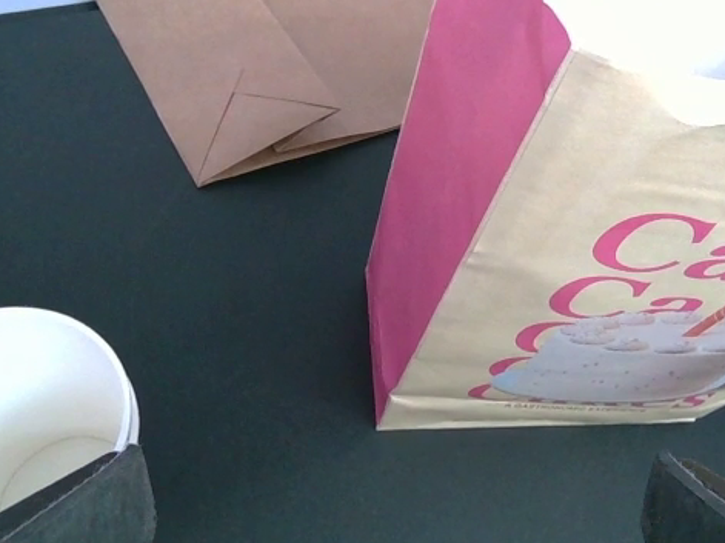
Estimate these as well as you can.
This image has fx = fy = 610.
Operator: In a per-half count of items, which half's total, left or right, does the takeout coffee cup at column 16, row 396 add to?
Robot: left
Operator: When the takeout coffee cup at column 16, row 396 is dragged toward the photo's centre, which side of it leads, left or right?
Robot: right
